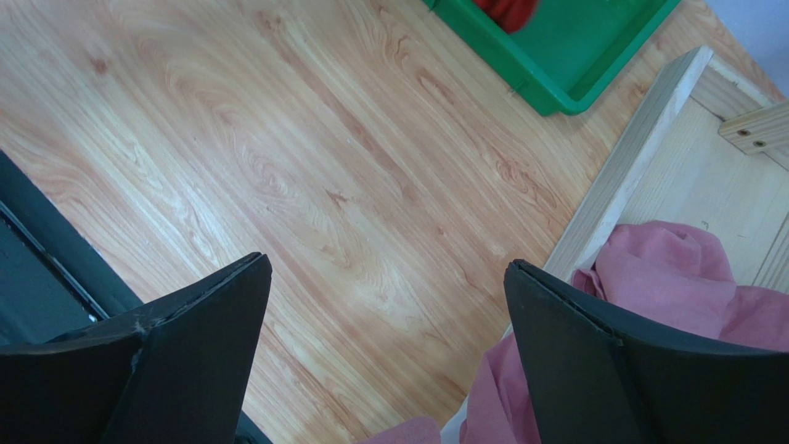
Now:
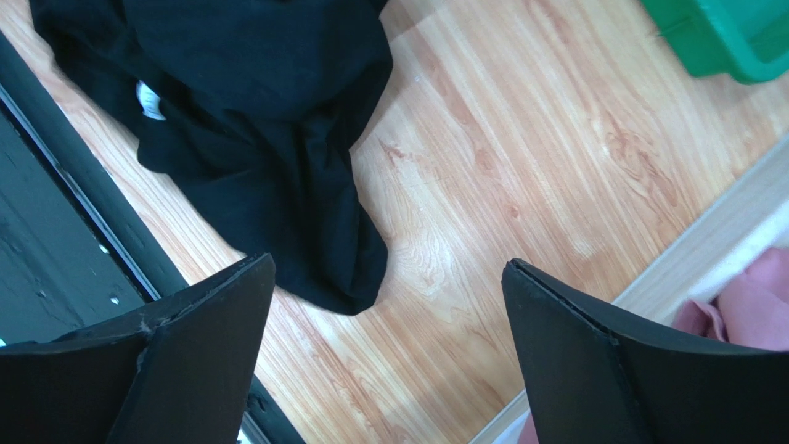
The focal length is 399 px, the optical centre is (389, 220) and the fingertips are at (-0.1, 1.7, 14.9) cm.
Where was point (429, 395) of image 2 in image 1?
[400, 398]
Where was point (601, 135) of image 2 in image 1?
[492, 164]
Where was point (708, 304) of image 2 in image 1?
[589, 269]
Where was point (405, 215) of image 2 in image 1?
[356, 246]
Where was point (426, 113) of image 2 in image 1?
[359, 165]
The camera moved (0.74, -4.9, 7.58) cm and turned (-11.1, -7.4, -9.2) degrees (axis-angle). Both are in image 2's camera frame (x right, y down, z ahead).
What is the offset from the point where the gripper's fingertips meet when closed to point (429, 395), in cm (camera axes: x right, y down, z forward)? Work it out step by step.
Same point in image 1: (400, 398)
Lens distortion: small
With the camera's turn undone = (400, 398) rotated by (11.1, 7.4, 9.2) degrees = (428, 316)
Shift in y = 316 - 395 = -79 px
Pixels from centre = 316 - 220 = 96 px
Depth = (focal length × move down - pixels from centre × move ahead) / shift = (399 × (-4.9) - 96 × 7.58) / (-79) = (-1955.1 - 727.68) / (-79) = -2682.78 / (-79) = 34.0 cm
Right of the camera = (x - centre x) × depth / focal length = (429 - 389) × 34.0 / 399 = 3.4 cm
Down from the camera = (y - centre y) × depth / focal length = (395 - 220) × 34.0 / 399 = 14.9 cm
Offset = (right, down, depth) - fingertips = (3.4, 14.9, 34.0) - (-0.1, 1.7, 14.9) = (3.5, 13.2, 19.1) cm
Between the fingers? no
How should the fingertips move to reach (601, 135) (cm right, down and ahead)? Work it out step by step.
Same point in image 1: (492, 164)
Lens distortion: small
With the camera's turn undone = (492, 164) rotated by (11.1, 7.4, 9.2) degrees = (570, 101)
Shift in y = 101 - 135 = -34 px
Pixels from centre = 101 - 220 = -119 px
Depth = (focal length × move down - pixels from centre × move ahead) / shift = (399 × (-4.9) - (-119) × 7.58) / (-34) = (-1955.1 - (-902.02)) / (-34) = -1053.08 / (-34) = 31.0 cm
Right of the camera ≈ 16.7 cm
Down from the camera ≈ -6.7 cm
Offset = (right, down, depth) - fingertips = (16.7, -6.7, 31.0) - (-0.1, 1.7, 14.9) = (16.8, -8.4, 16.1) cm
Between the fingers? no
